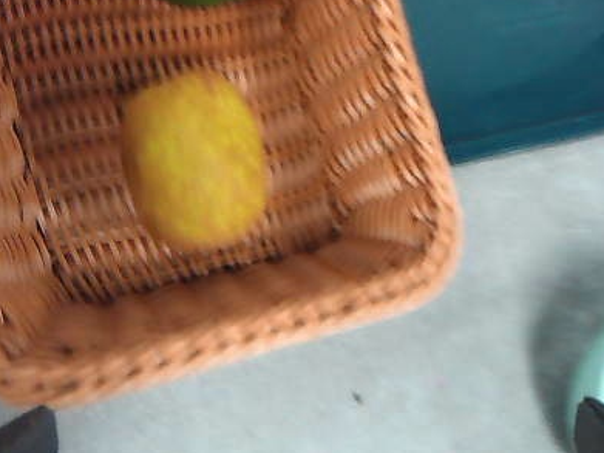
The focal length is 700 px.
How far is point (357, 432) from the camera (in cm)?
32.6
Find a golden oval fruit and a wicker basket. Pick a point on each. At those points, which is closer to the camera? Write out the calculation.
Golden oval fruit: pixel (195, 160), depth: about 26.8 cm
Wicker basket: pixel (391, 173), depth: about 29.7 cm
Depths: 26.8 < 29.7
Answer: golden oval fruit
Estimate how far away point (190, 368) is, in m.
0.25
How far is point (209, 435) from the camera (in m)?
0.31
